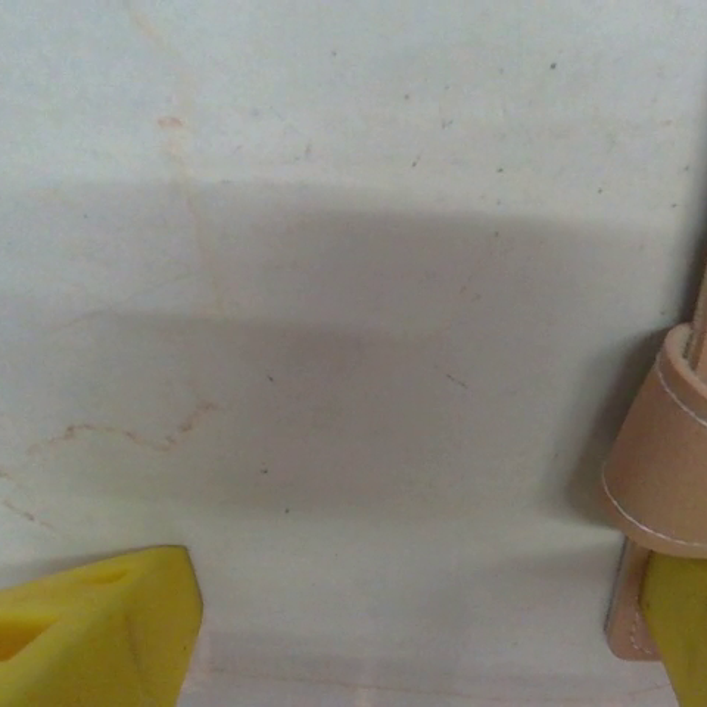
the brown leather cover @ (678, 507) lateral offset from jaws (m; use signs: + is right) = 0.027
